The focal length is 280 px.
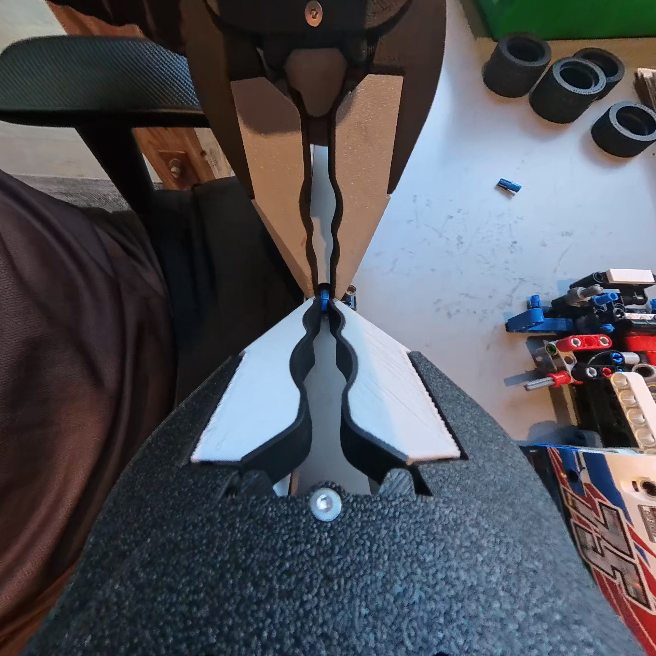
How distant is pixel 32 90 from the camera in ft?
0.786

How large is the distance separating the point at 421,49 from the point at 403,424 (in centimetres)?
12.7

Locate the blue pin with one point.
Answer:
[323, 297]

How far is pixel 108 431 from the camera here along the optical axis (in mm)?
165

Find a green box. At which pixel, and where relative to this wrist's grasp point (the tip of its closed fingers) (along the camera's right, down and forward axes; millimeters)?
(568,17), offset (210, -257, 88)

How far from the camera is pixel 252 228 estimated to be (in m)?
0.275

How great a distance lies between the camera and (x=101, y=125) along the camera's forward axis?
0.253m

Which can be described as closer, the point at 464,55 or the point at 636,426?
the point at 636,426

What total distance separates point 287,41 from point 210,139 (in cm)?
94.1

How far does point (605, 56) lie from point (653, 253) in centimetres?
18.1

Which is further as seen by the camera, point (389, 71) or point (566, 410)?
point (566, 410)

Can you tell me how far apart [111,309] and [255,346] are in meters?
0.144

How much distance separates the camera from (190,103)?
0.784 feet

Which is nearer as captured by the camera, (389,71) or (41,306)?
(389,71)

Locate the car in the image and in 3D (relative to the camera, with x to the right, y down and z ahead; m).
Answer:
[603,337], at (0.146, 0.005, 0.146)

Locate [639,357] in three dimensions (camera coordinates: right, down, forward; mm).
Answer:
(162, 16, 143)

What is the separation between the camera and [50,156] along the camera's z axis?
3.411 feet

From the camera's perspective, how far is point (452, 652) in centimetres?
3.7

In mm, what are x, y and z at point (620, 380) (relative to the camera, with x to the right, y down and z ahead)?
(135, 24, 127)

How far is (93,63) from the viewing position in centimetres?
24.5
